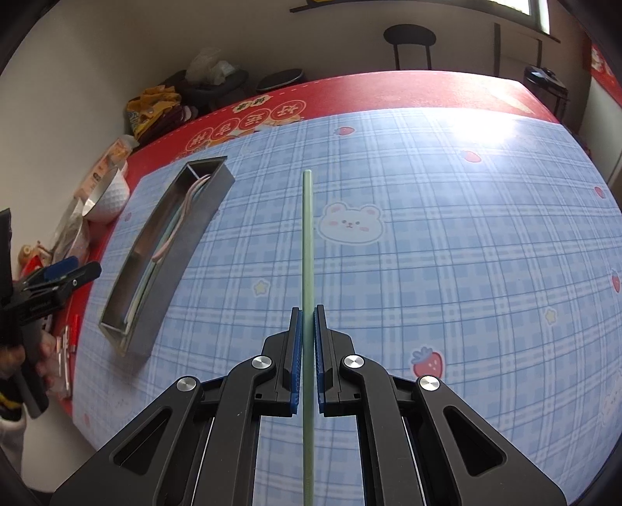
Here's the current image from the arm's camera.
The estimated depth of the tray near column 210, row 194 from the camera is 28.5 cm.
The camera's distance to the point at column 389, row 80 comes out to 37.2 cm.
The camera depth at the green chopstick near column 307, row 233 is 14.1 cm.
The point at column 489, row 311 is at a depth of 15.4 cm.
